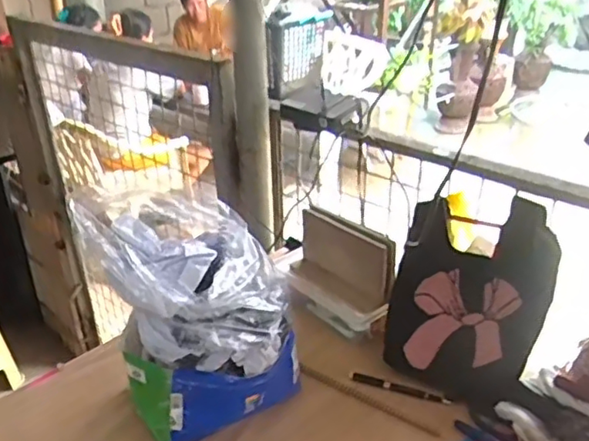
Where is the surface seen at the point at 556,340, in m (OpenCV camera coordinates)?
(0.453, 0.208, 1.047)

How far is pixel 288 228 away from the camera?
1.328 metres

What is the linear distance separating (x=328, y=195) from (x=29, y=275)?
2.006m

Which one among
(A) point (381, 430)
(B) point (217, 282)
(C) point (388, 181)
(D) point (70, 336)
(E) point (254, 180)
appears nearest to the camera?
(B) point (217, 282)

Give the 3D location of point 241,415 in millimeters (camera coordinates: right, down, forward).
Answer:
(-71, 263, 803)

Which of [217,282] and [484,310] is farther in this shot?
[484,310]

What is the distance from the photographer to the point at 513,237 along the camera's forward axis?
2.991ft

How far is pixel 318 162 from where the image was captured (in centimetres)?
113.9

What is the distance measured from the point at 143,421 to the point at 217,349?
0.676ft

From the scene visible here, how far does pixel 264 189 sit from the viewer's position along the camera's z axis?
1.255 metres

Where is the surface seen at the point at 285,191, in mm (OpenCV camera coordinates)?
(-20, -64, 1322)

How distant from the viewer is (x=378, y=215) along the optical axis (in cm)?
113.5

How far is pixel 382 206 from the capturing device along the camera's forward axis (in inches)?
44.19

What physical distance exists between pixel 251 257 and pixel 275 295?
80 mm

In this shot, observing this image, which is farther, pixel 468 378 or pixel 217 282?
pixel 468 378

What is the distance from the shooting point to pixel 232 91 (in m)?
1.154

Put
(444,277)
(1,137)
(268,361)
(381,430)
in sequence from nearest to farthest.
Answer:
(268,361) < (381,430) < (444,277) < (1,137)

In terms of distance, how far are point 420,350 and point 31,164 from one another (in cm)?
170.1

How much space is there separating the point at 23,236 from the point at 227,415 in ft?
6.996

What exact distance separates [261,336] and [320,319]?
1.104 ft

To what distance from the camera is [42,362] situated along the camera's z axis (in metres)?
2.615

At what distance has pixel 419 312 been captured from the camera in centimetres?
95.7

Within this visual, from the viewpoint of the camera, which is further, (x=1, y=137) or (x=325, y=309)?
(x=1, y=137)
